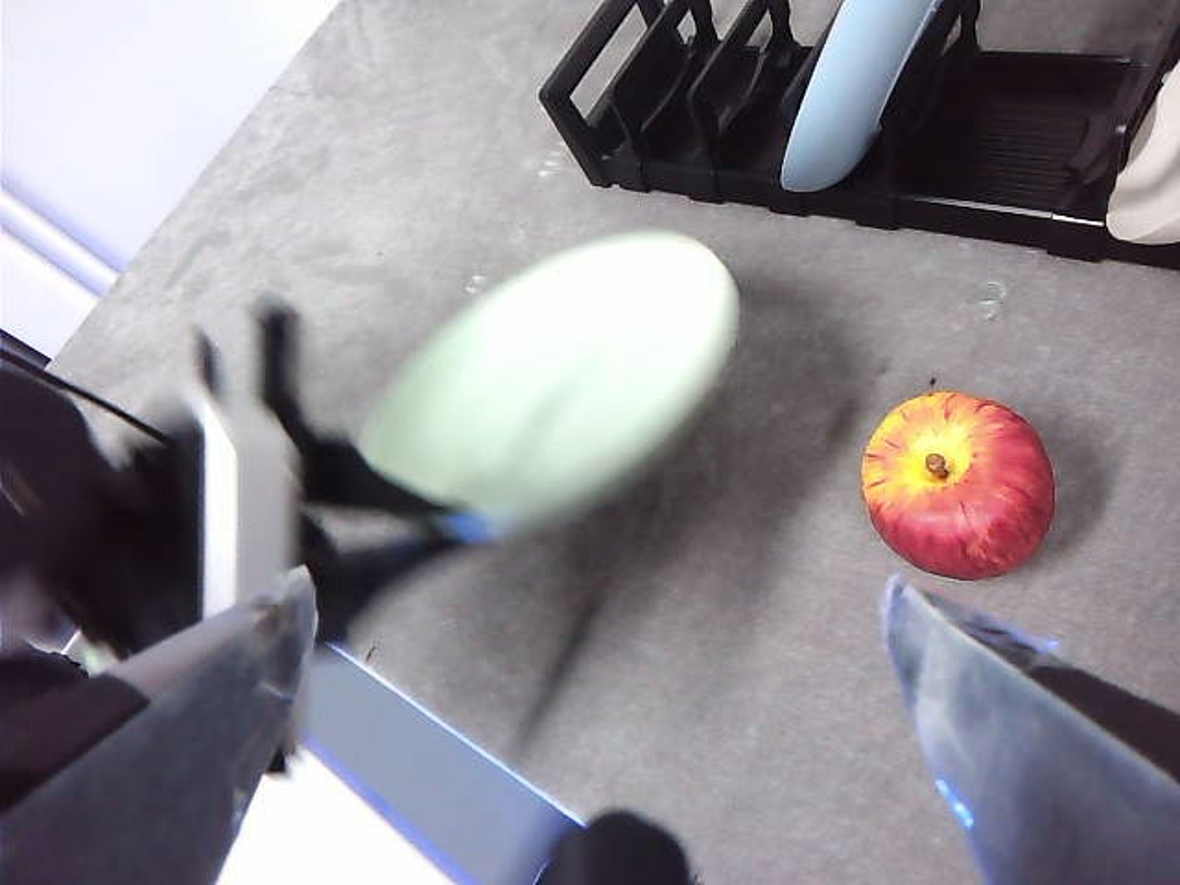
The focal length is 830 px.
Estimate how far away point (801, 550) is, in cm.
38.7
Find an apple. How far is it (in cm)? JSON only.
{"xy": [957, 485], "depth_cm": 30.9}
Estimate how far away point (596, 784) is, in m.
0.378
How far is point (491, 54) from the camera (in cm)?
72.4
